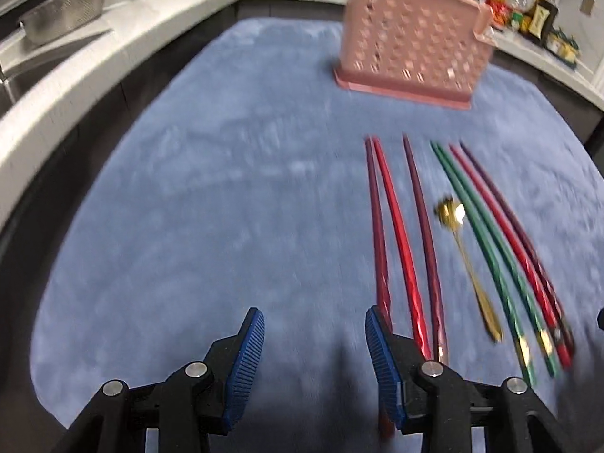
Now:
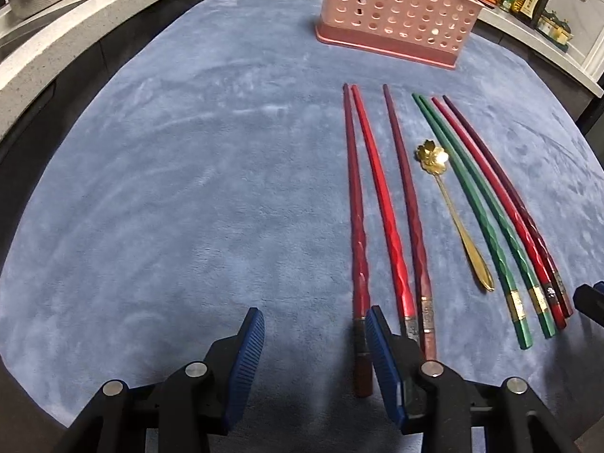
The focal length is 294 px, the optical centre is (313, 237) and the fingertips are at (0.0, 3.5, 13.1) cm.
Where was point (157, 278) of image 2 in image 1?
[200, 337]
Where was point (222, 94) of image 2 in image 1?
[249, 149]
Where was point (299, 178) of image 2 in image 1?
[328, 242]
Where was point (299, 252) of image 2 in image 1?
[331, 313]
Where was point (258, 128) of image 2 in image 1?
[287, 189]
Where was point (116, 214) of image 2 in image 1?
[155, 274]
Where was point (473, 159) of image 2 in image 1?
[488, 209]
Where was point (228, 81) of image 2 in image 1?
[254, 134]
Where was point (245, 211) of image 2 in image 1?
[280, 276]
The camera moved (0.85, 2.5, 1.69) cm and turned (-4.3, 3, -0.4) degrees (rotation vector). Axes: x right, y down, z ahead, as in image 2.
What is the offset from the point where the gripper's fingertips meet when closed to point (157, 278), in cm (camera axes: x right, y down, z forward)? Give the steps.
Same point in image 1: (200, 337)
Lens distortion: too large to triangulate
Estimated depth ≈ 13.9 cm
Right of the camera ≈ -8.2 cm
Down from the camera ≈ 2.2 cm
Offset = (right, down, depth) - fingertips = (-8.2, 2.2, 13.9) - (0.0, 3.5, 13.1) = (-8.2, -1.3, 0.8) cm
Is that point where the fingertips would close? no
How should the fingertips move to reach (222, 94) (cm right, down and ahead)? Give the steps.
Same point in image 1: (249, 149)
Lens distortion: too large to triangulate
Estimated depth ≈ 21.4 cm
Right of the camera ≈ -7.5 cm
Down from the camera ≈ -11.8 cm
Offset = (right, down, depth) - fingertips = (-7.5, -11.8, 21.4) - (0.0, 3.5, 13.1) = (-7.5, -15.3, 8.3) cm
Is that point where the fingertips would close? no
